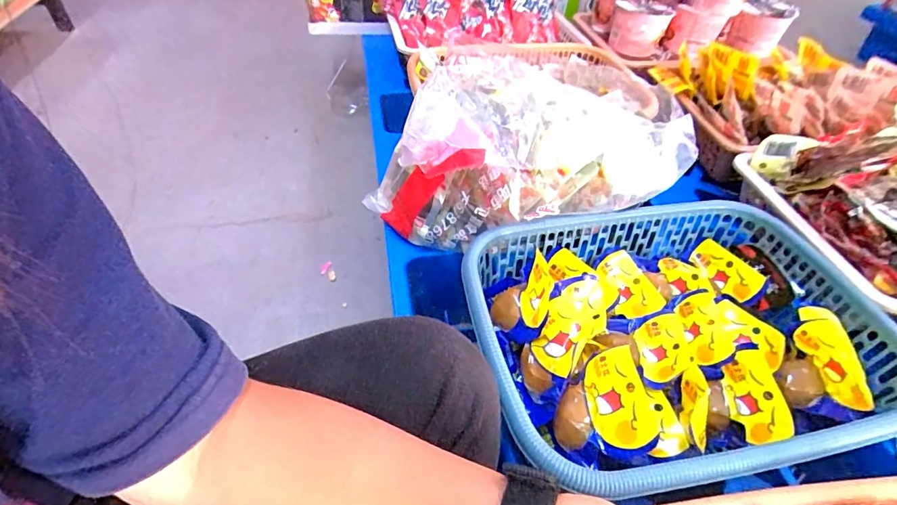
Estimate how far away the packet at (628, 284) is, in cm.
46.7
